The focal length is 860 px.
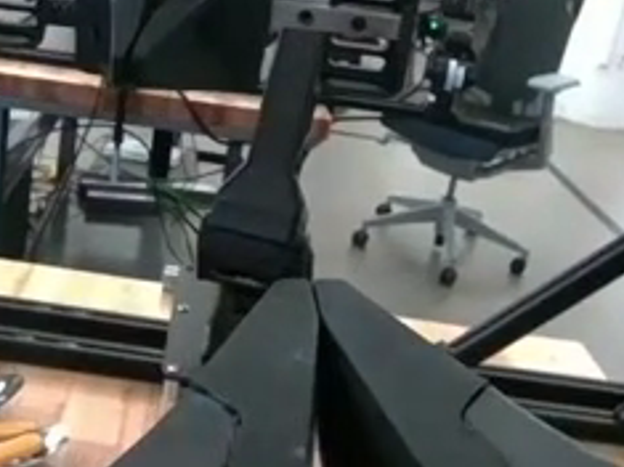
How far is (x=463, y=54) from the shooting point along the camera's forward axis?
10.249ft

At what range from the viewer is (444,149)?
3218mm

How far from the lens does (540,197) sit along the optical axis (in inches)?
174.36

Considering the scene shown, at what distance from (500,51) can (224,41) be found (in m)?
3.017

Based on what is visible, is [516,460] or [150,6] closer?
[516,460]

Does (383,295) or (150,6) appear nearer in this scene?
(150,6)

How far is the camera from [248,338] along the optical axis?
0.283ft

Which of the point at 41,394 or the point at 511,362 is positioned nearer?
the point at 41,394

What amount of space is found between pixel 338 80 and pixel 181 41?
8.2 cm

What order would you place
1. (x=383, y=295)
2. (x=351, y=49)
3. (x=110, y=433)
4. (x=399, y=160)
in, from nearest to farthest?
(x=351, y=49) < (x=110, y=433) < (x=383, y=295) < (x=399, y=160)

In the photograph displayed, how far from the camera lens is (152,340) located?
0.755m

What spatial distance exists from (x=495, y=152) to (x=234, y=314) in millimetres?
2600

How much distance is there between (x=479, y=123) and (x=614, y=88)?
256.6 centimetres

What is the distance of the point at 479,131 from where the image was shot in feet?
10.519

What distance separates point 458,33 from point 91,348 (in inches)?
102.55

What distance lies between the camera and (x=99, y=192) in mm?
2773

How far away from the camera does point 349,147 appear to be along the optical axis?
15.290 feet

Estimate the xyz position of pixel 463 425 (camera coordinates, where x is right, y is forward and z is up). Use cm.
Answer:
(1.2, 7.0, -1.5)

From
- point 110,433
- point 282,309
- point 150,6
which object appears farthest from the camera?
point 110,433

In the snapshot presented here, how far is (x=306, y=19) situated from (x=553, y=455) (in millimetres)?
298

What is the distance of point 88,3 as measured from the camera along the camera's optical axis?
0.315m

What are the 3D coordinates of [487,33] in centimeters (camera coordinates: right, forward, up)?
(63.0, 314.7, 73.2)

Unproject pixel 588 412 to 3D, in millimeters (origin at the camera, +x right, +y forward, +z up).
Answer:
(237, 779, -153)
